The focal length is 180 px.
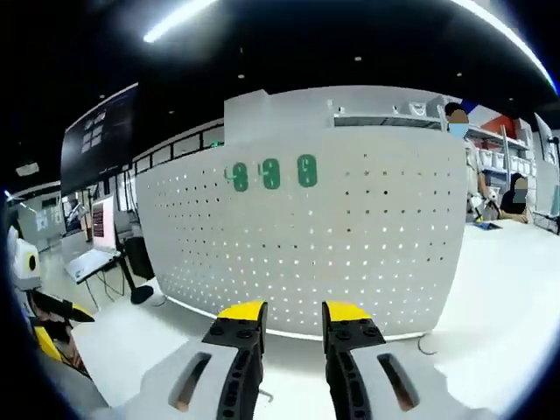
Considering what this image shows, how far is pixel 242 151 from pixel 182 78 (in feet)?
9.333

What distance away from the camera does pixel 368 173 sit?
223 mm

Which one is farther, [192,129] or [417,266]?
[192,129]

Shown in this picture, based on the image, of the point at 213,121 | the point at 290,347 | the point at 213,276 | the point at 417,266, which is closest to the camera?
the point at 417,266

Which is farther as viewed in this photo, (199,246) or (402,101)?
(402,101)

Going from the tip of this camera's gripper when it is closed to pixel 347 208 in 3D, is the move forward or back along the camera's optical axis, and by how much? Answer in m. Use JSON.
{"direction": "forward", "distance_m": 0.112}

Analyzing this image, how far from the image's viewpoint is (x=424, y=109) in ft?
5.594

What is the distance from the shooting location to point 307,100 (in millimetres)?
2462

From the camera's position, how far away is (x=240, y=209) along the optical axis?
0.936 ft

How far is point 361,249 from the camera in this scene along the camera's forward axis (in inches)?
9.68

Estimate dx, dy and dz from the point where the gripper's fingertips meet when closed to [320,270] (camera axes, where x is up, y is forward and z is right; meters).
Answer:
(-0.029, 0.142, 0.034)

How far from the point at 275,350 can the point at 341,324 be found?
296mm

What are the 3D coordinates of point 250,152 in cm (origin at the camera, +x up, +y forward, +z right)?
(9.3, 26.1, -6.0)

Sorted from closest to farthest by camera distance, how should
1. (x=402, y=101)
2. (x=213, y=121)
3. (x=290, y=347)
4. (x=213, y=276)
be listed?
(x=290, y=347)
(x=213, y=276)
(x=402, y=101)
(x=213, y=121)

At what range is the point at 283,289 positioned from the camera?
0.973ft

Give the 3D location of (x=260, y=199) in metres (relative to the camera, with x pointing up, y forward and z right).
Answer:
(0.024, 0.272, -0.045)

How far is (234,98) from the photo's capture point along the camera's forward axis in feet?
8.571

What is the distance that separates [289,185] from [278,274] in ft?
0.473

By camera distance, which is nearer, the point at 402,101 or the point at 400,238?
the point at 400,238

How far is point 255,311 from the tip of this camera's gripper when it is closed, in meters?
0.050

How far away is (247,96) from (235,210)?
10.137 feet

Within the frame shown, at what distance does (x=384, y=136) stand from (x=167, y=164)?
15.72 inches

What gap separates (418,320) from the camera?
0.785ft

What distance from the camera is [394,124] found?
2053 millimetres

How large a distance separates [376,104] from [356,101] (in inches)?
12.45

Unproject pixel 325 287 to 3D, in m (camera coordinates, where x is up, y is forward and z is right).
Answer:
(-0.114, 0.274, 0.054)

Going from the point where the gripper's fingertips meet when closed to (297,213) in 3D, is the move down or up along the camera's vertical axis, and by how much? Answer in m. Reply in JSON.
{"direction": "up", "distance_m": 0.058}
